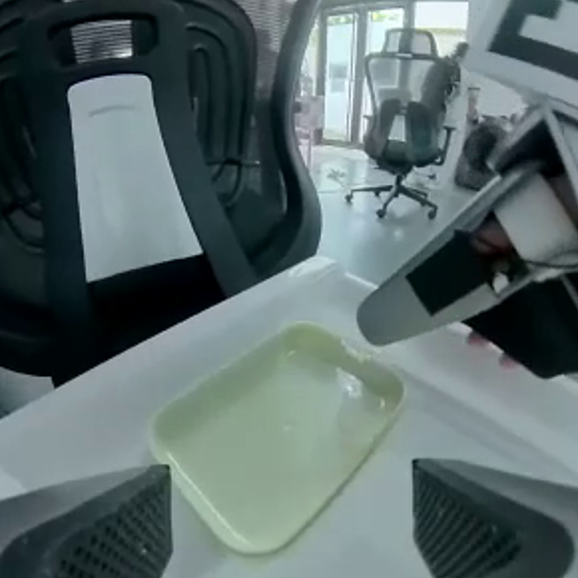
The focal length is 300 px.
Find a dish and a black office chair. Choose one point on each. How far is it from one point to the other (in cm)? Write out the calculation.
Dish: at (278, 437), depth ≈ 13.7 cm
Black office chair: at (108, 174), depth ≈ 19.7 cm
Difference across the image ≈ 21.1 cm
Depth difference = 19.7 - 13.7 = 6.0 cm
Total distance = sqrt(difference across the image^2 + depth difference^2) = sqrt(21.1^2 + 6.0^2) = 21.9 cm
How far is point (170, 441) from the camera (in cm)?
12.8
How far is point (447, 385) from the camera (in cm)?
15.7
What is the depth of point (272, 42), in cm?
25.1
